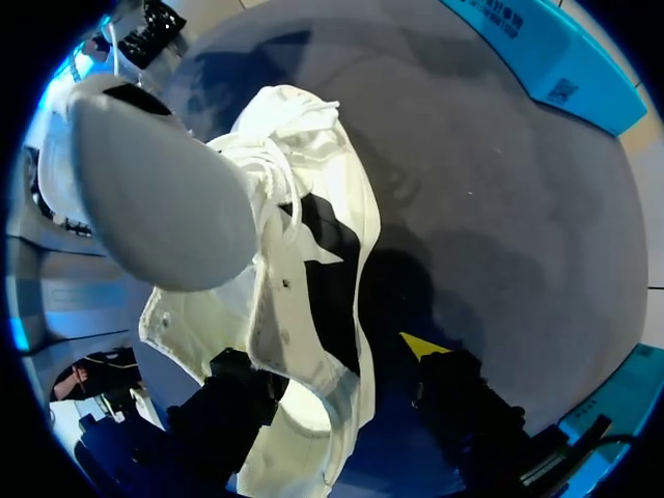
- the spot at (303,430) camera depth: 12.5 cm
- deeper object, the spot at (487,149) vs the spot at (306,81): The spot at (306,81)
- the spot at (381,394) / the spot at (289,133) distance: 19.5 cm
- range to the spot at (289,133): 9.6 cm
- the spot at (445,339) range from camera: 14.9 cm
- the spot at (334,265) depth: 10.4 cm
- the spot at (381,394) depth: 15.3 cm
